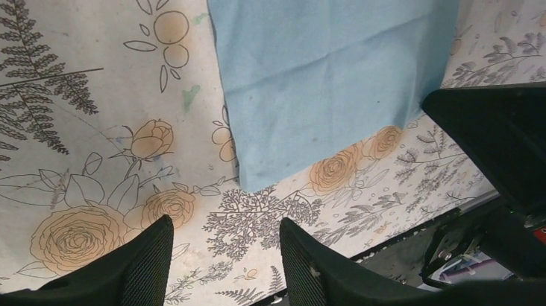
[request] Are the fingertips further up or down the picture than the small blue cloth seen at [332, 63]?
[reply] The fingertips are further down in the picture.
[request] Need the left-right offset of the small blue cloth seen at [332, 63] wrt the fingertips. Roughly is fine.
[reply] 5 centimeters right or so.
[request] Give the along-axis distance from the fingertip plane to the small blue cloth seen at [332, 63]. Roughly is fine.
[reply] About 6 centimeters along the axis.
